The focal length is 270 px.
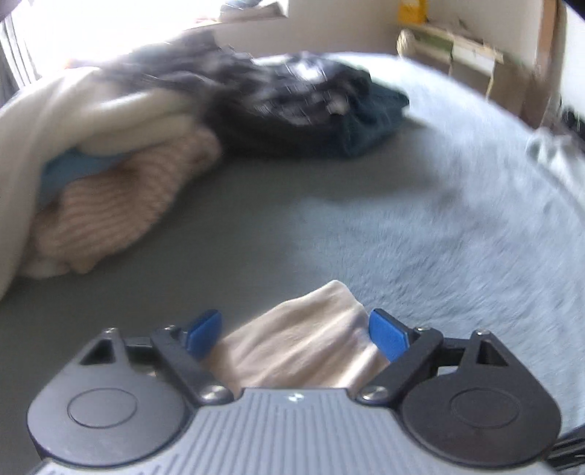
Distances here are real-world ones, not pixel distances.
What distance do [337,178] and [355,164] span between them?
3.7cm

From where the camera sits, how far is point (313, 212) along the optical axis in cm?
23.9

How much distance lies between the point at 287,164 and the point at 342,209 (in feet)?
0.293

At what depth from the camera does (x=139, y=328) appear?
0.557 ft

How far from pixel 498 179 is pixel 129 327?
0.440 m

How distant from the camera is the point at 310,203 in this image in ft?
0.810

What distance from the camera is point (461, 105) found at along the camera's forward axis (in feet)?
1.486

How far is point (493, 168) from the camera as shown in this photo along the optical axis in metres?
0.299

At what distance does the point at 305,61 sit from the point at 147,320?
35.4cm

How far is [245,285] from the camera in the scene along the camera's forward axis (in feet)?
0.635

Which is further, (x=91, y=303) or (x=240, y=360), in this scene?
(x=91, y=303)

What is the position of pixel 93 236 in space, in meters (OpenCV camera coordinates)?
(-0.180, -0.011, 0.195)

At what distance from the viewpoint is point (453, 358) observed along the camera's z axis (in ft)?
0.250

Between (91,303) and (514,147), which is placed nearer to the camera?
(91,303)

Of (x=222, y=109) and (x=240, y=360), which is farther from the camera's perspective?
(x=222, y=109)

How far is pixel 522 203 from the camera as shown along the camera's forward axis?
0.833 ft

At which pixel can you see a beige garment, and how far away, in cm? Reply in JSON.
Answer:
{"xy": [300, 346], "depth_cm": 13.9}

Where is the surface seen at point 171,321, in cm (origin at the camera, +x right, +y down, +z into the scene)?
(-8.8, 5.2, 17.5)
